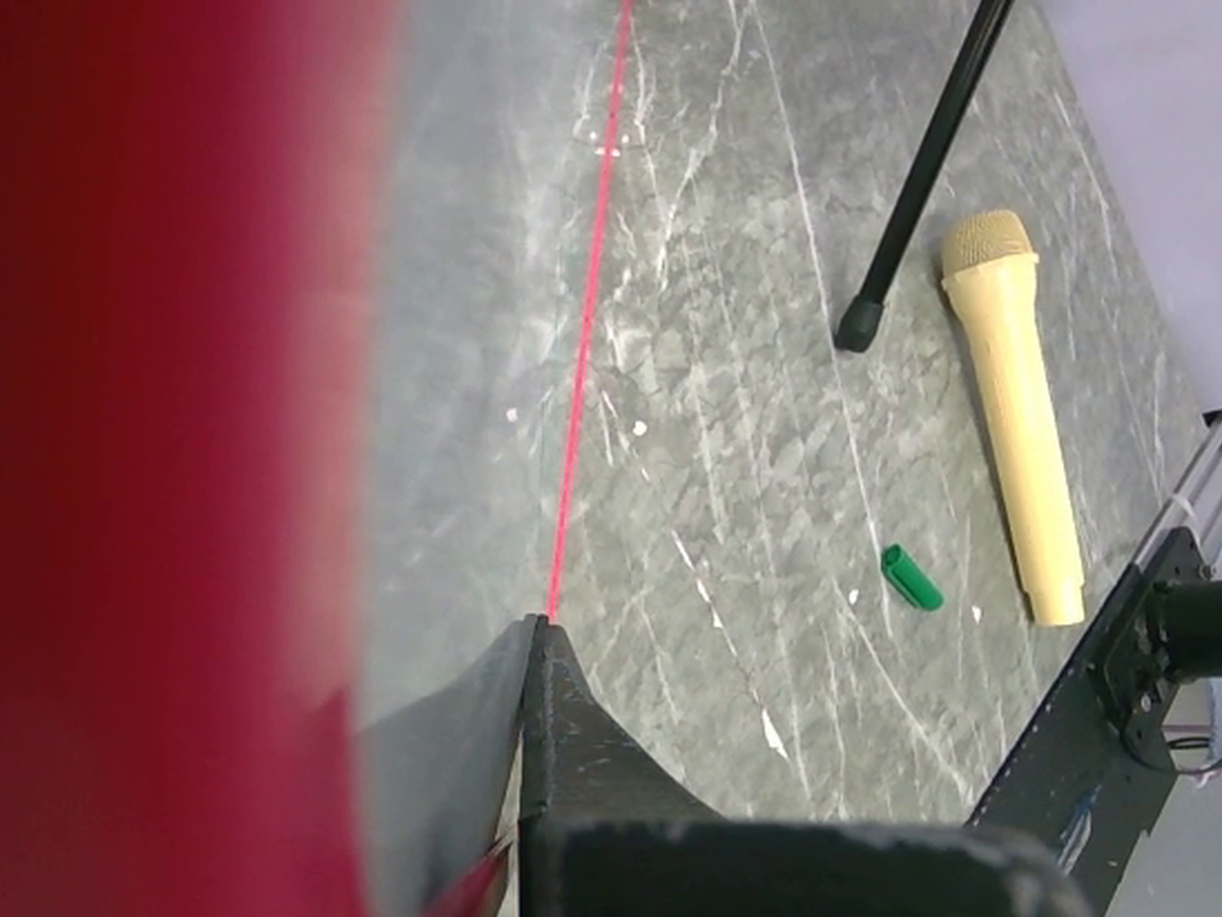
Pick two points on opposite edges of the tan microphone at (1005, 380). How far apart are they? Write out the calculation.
Real size: about 23.0 cm
Opposite edges: (982, 215), (1041, 623)
Apparent size = sqrt((1041 - 982)^2 + (623 - 215)^2) = 412 px
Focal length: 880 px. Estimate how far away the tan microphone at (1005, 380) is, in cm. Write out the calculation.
Distance = focal length * real size / apparent size = 880 * 23.0 / 412 = 49.1 cm
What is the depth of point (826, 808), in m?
0.377
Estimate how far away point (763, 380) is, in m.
0.400
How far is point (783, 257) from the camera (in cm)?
42.4
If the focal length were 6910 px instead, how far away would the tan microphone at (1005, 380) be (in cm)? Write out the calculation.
Distance = focal length * real size / apparent size = 6910 * 23.0 / 412 = 385.8 cm
